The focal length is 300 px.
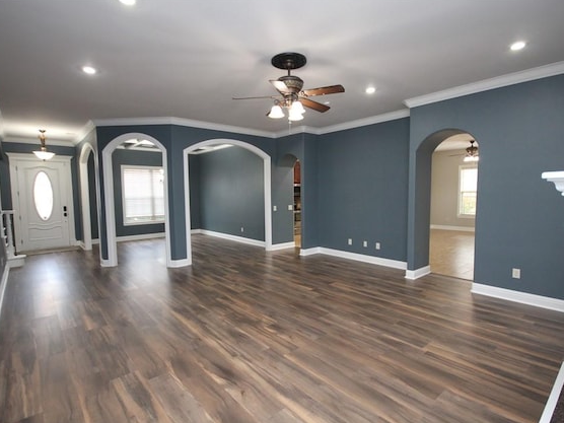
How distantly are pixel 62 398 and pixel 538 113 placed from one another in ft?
18.1

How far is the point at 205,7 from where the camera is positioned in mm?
2291

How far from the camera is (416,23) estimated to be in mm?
2576

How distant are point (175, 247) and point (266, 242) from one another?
2.33 m

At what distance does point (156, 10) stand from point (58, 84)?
2.42 metres

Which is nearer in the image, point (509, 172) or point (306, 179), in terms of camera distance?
point (509, 172)

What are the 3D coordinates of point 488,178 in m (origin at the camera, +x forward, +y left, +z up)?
(4.05, -2.75, 0.45)

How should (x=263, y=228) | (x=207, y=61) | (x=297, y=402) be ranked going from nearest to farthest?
1. (x=297, y=402)
2. (x=207, y=61)
3. (x=263, y=228)

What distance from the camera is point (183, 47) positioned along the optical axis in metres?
2.89

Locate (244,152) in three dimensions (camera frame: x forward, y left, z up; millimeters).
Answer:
(8454, 1035, 1645)

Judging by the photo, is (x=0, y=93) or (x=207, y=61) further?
(x=0, y=93)

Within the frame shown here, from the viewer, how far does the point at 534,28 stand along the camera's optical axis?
2.68 metres

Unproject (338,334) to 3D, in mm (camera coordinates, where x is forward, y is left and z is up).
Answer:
(3119, -579, -1263)

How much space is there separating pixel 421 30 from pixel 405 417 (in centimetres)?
306

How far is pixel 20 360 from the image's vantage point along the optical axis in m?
2.70

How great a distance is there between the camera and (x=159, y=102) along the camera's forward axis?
4.70 m

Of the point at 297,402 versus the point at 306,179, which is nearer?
the point at 297,402

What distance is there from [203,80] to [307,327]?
10.5ft

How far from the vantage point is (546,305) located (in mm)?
3684

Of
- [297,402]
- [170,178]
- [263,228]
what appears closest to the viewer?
[297,402]

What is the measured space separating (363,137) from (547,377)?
4651 mm

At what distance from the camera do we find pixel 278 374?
2.45 metres

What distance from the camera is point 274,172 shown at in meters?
7.47
